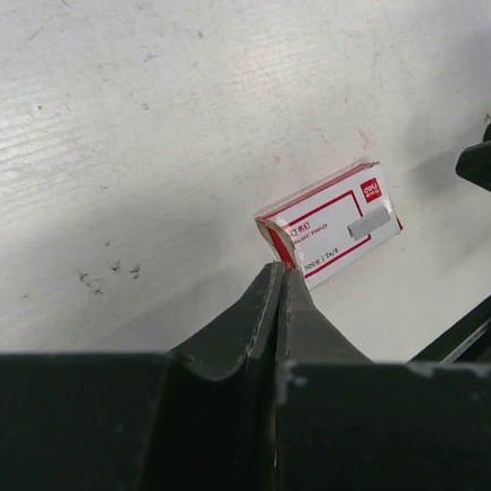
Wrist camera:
Query: Looking at the image, how far left or right of the fingertips is the box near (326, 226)? [mm] Count right as positive.
Result: 18
Query: How much approach distance remains between the fingertips and the box? [mm]
Result: 49
